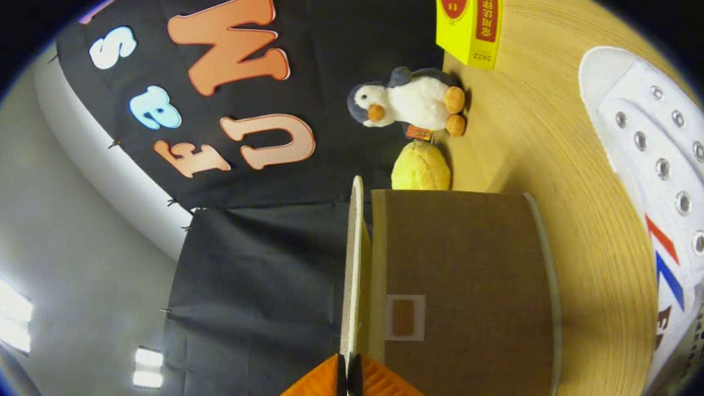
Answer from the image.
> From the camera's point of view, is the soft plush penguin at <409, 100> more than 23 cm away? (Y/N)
Y.
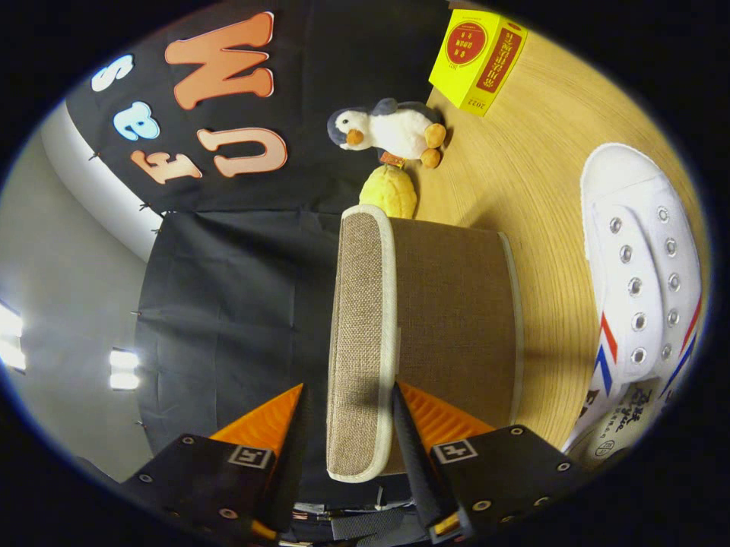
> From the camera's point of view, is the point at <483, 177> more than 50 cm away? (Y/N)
N.
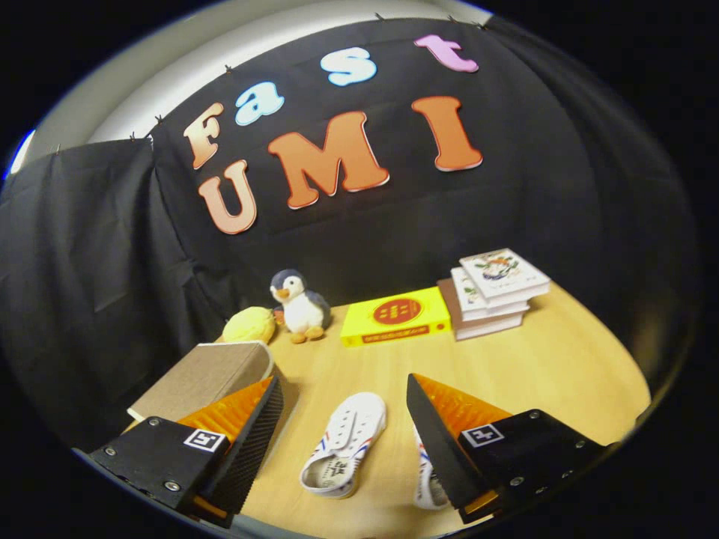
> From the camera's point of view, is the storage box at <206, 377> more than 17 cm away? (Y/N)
Y.
